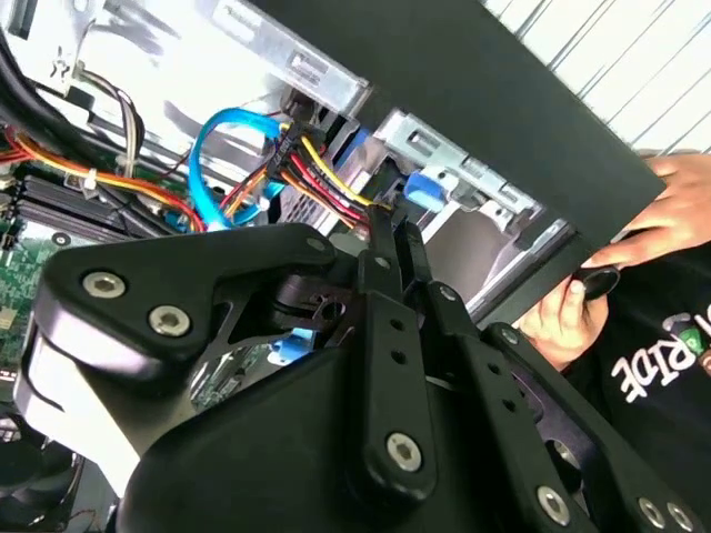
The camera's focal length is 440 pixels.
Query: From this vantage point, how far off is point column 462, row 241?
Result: 0.261m.
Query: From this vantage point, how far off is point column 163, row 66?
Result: 0.270m.
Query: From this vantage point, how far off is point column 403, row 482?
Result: 0.060m.
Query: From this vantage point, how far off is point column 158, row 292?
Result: 0.074m.
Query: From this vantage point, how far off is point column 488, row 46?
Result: 0.129m.
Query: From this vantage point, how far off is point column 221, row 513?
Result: 0.053m.
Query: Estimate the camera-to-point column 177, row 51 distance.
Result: 0.266m.
